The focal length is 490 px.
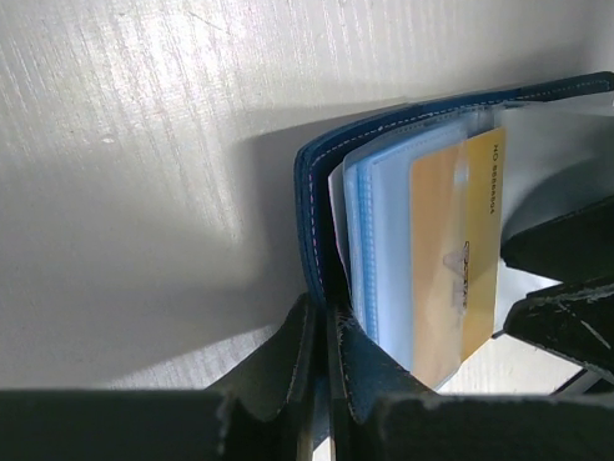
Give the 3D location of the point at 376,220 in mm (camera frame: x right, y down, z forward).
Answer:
(18, -3, 121)

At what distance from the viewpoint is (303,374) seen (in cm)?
8.7

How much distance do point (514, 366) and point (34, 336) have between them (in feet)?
0.662

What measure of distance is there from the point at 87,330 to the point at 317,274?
0.194ft

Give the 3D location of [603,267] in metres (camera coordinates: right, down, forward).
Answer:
(0.104, 0.013, 0.161)

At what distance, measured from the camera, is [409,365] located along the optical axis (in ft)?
0.490

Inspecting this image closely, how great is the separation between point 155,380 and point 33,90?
78 millimetres

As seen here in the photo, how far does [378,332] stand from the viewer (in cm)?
13.4

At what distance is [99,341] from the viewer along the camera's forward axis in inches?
4.77

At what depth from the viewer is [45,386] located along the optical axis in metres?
0.118

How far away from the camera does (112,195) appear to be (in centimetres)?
11.2

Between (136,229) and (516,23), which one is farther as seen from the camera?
(516,23)

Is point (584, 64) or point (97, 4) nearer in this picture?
point (97, 4)

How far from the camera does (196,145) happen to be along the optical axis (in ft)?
0.387

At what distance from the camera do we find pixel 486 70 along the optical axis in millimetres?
155

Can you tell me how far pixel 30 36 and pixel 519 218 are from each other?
0.151 m

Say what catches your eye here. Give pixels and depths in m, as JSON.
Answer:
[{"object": "dark navy-blue folding card holder", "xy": [313, 204], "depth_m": 0.124}]

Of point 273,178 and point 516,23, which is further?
point 516,23
